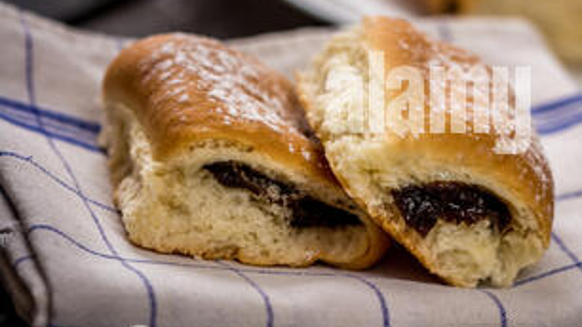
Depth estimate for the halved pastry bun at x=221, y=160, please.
14.0 in

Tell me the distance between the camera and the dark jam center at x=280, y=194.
14.2 in

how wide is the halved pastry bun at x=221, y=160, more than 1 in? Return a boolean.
true

